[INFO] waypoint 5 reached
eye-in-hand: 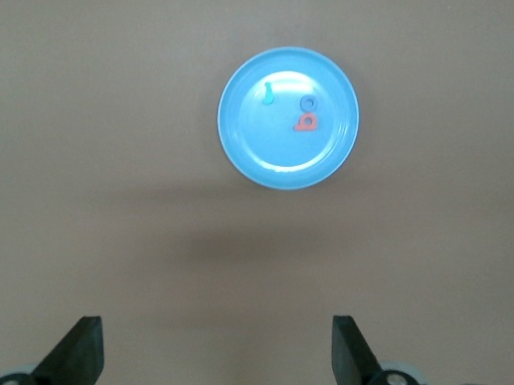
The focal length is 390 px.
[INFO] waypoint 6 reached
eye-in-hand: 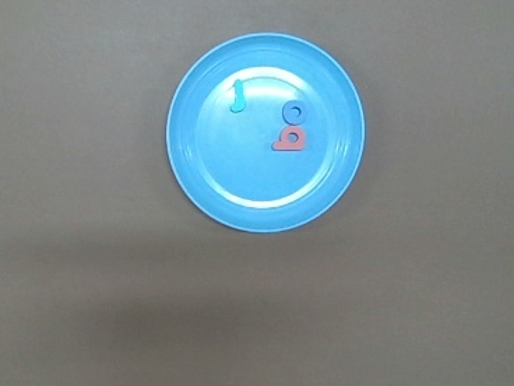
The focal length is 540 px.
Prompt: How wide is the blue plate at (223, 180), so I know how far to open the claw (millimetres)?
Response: 199

